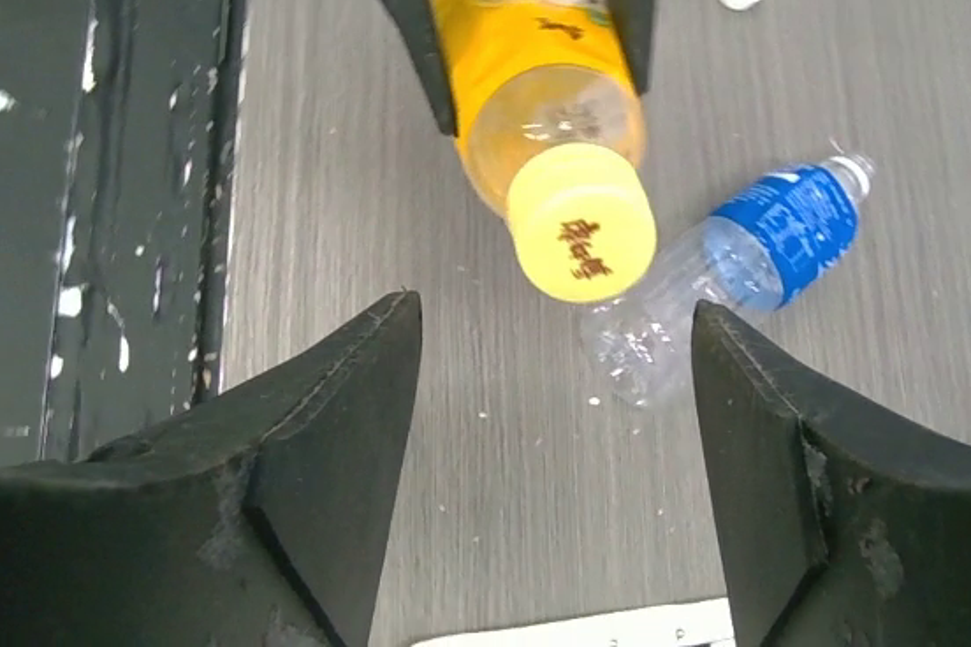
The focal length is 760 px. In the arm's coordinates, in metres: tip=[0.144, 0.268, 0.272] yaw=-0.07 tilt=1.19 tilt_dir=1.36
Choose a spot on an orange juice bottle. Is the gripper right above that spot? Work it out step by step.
Orange juice bottle: at (523, 79)
Where the gripper would land: (396, 394)
Error right in the picture ≈ 0.000 m
Error up in the picture ≈ 0.061 m
Picture right, in the arm's axes = (cos(yaw), sin(yaw)) = (cos(-0.07), sin(-0.07)) = (0.998, -0.070)
Picture up, in the arm's axes = (-sin(yaw), cos(yaw)) = (0.070, 0.998)
Move = error right * picture right + error up * picture up = 0.000 * (0.998, -0.070) + 0.061 * (0.070, 0.998) = (0.004, 0.061) m
Goal = tip + move = (0.144, 0.268) + (0.004, 0.061) = (0.148, 0.329) m
Distance to move = sqrt(0.004^2 + 0.061^2) = 0.061 m
Lined up (within 0.02 m)? 0.061 >= 0.02, so no
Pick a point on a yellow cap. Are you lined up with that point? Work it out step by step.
Yellow cap: at (581, 220)
Where the gripper would land: (396, 394)
Error right in the picture ≈ 0.007 m
Error up in the picture ≈ 0.019 m
Picture right, in the arm's axes = (cos(yaw), sin(yaw)) = (cos(-0.07), sin(-0.07)) = (0.998, -0.070)
Picture up, in the arm's axes = (-sin(yaw), cos(yaw)) = (0.070, 0.998)
Move = error right * picture right + error up * picture up = 0.007 * (0.998, -0.070) + 0.019 * (0.070, 0.998) = (0.008, 0.018) m
Goal = tip + move = (0.144, 0.268) + (0.008, 0.018) = (0.152, 0.286) m
Distance to move = sqrt(0.008^2 + 0.018^2) = 0.01970 m
Lined up (within 0.02 m)? 0.01970 < 0.02, so yes
